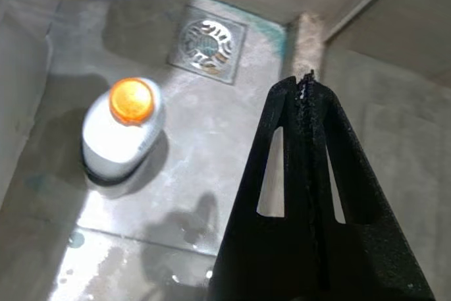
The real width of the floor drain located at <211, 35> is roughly 10 cm.
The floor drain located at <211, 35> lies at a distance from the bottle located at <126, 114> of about 38 cm.
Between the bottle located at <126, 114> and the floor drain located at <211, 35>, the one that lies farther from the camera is the floor drain.
